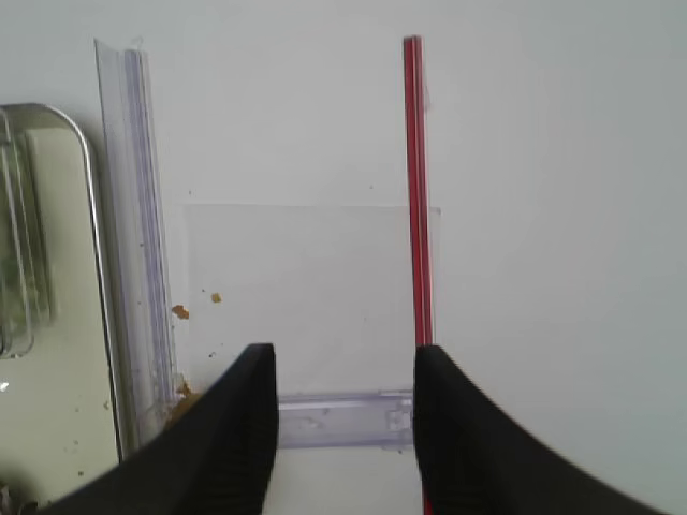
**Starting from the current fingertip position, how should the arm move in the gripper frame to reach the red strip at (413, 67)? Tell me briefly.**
It's 4.1 cm to the right, 5.6 cm up and 22.4 cm forward.

